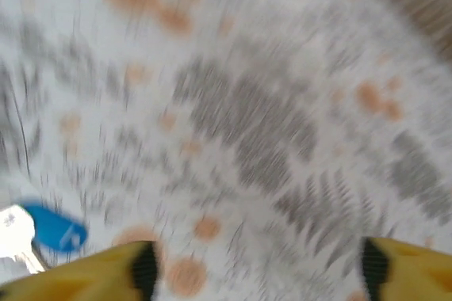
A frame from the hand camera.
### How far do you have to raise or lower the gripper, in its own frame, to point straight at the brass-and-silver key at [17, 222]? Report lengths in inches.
Down: 2.4 inches

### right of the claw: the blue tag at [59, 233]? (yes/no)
No

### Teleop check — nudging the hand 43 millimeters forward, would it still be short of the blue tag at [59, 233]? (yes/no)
Yes

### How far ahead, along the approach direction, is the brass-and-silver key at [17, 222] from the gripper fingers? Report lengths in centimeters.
~8.5 centimeters

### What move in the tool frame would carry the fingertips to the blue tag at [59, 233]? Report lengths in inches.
Left: 5.2 inches, down: 2.9 inches and forward: 3.5 inches

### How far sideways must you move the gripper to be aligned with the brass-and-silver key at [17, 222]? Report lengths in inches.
Left: 6.0 inches

